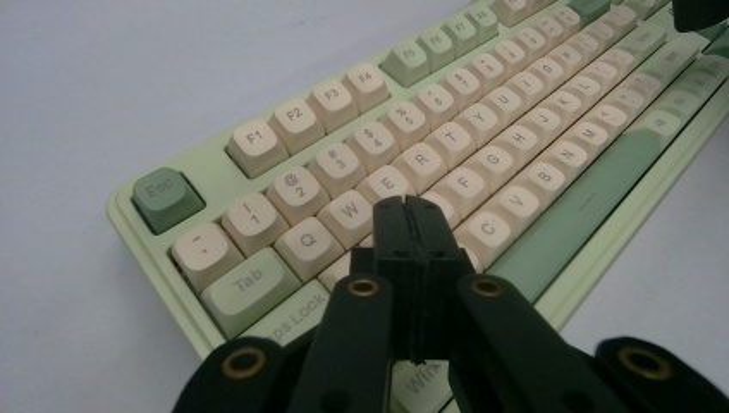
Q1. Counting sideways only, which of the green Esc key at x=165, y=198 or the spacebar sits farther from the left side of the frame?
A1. The spacebar.

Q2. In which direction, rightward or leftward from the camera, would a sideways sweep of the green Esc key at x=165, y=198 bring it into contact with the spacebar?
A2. Rightward.

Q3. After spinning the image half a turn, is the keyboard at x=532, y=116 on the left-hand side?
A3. Yes.

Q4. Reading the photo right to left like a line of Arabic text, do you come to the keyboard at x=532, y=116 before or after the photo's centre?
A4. Before.

